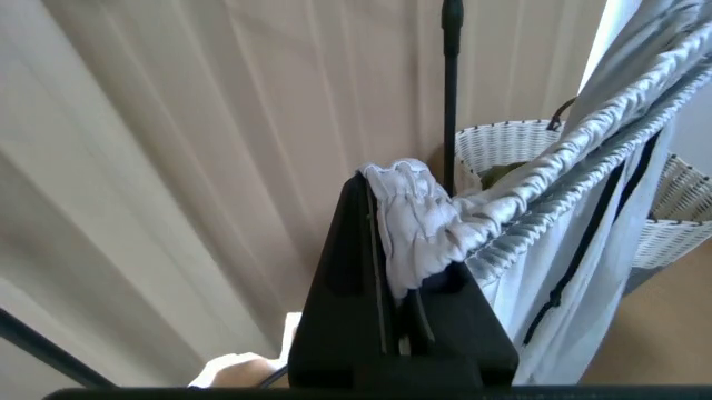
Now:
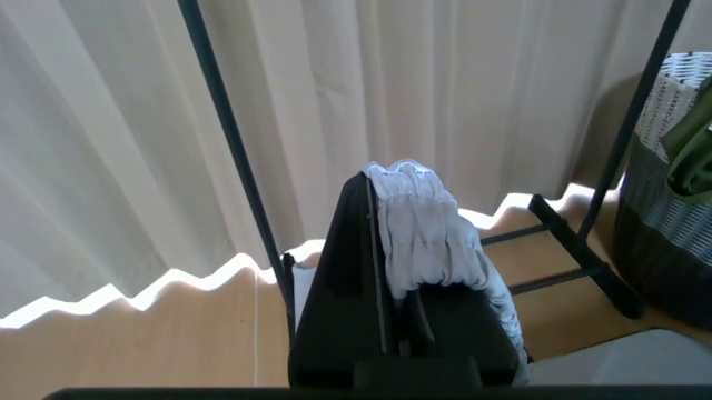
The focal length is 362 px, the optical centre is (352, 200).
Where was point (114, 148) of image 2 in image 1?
out of view
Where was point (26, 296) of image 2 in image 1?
out of view
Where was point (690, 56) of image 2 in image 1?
[477, 129]
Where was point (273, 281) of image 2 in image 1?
out of view
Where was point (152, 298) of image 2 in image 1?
out of view
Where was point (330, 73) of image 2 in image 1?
[169, 249]
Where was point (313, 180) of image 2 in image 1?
[187, 332]
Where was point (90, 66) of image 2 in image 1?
out of view
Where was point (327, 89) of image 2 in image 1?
[171, 261]
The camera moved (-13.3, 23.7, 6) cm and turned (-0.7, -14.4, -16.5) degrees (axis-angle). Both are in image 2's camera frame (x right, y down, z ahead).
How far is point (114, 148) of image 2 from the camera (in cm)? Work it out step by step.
In image 1: out of view, so can't triangulate
Depth by eye ≈ 65.7 cm
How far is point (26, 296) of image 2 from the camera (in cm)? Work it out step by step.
In image 1: out of view, so can't triangulate
Depth by eye ≈ 83.9 cm
